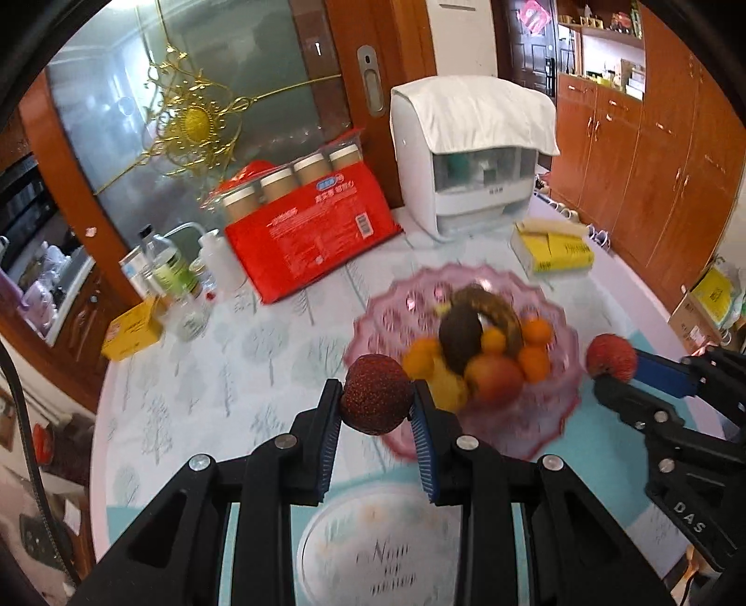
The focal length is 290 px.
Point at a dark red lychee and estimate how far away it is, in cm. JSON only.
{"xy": [376, 394], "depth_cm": 10.5}
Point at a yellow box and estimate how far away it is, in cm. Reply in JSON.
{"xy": [553, 252], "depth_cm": 39.2}
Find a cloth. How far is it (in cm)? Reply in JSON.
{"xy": [483, 116], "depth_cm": 33.4}
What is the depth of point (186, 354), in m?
0.46
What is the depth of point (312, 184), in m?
0.43
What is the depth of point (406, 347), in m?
0.37
